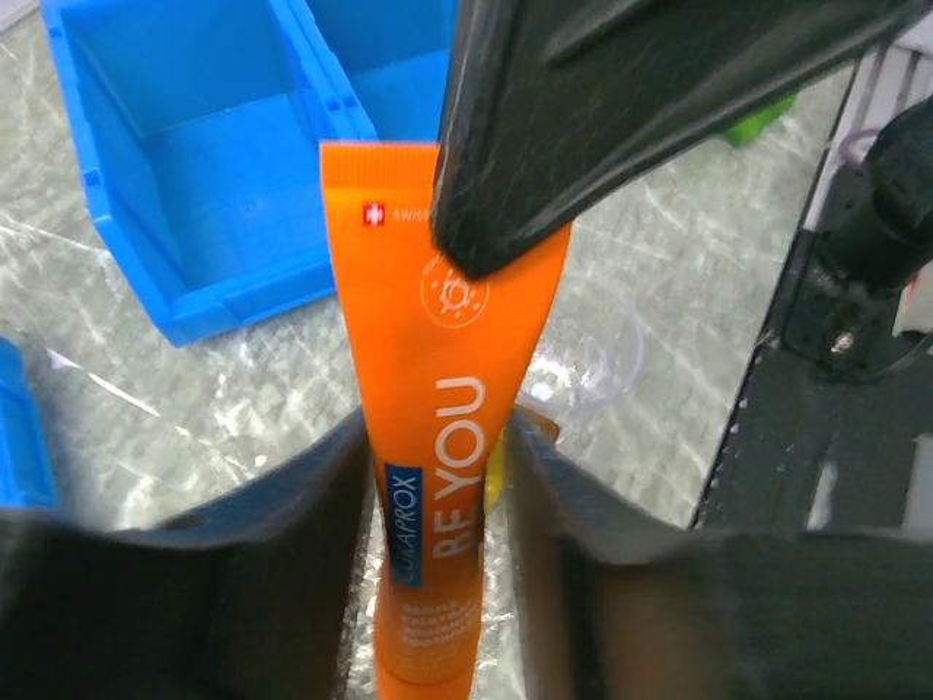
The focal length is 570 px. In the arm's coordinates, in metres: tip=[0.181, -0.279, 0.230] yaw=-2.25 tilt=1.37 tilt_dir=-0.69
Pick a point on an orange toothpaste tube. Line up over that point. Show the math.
Orange toothpaste tube: pixel (442, 343)
Spot straight below the gripper: (441, 421)
Error right in the image ≈ 0.001 m
Error up in the image ≈ -0.006 m (measured parallel to the ground, though from here the point appears above the landing spot)
Image right, in the arm's axes = (cos(yaw), sin(yaw)) = (cos(-2.25), sin(-2.25)) = (-0.628, -0.778)
Image up, in the arm's axes = (-sin(yaw), cos(yaw)) = (0.778, -0.628)
Move = error right × image right + error up × image up = 0.001 × (-0.628, -0.778) + (-0.006) × (0.778, -0.628) = (-0.005, 0.003) m
Target = tip + move = (0.181, -0.279) + (-0.005, 0.003) = (0.176, -0.276) m
Length of the move = √((-0.005)² + 0.003²) = 0.006 m
Lined up already (within 0.02 m)? 0.006 < 0.02, so yes
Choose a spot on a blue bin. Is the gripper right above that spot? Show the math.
Blue bin: pixel (26, 487)
Spot straight below the gripper: (441, 421)
Error right in the image ≈ -0.226 m
Error up in the image ≈ 0.023 m (measured parallel to the ground, though from here the point appears below the landing spot)
Image right, in the arm's axes = (cos(yaw), sin(yaw)) = (cos(-2.25), sin(-2.25)) = (-0.628, -0.778)
Image up, in the arm's axes = (-sin(yaw), cos(yaw)) = (0.778, -0.628)
Move = error right × image right + error up × image up = -0.226 × (-0.628, -0.778) + 0.023 × (0.778, -0.628) = (0.160, 0.161) m
Target = tip + move = (0.181, -0.279) + (0.160, 0.161) = (0.341, -0.118) m
Length of the move = √(0.160² + 0.161²) = 0.227 m
Lined up (within 0.02 m)? 0.227 ≥ 0.02, so no
